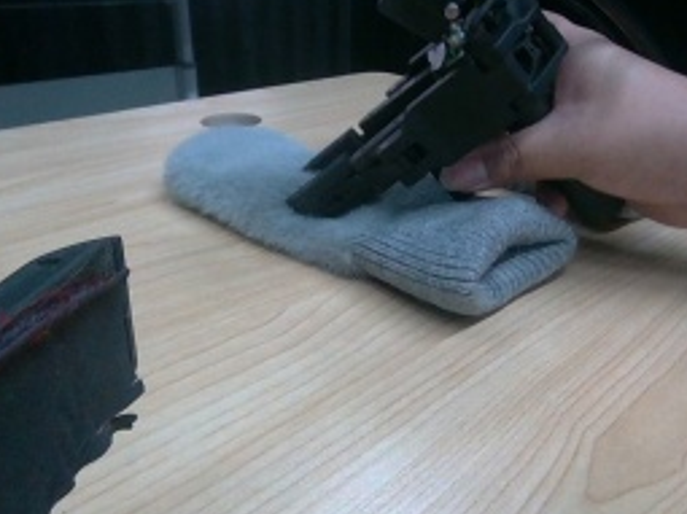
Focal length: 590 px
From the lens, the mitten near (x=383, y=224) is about 257 mm away.
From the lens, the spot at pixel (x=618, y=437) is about 178 mm away.
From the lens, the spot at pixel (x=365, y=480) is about 165 mm away.
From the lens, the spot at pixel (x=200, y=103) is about 545 mm away.
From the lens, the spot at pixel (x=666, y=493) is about 160 mm away.
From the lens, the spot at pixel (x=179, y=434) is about 180 mm away.
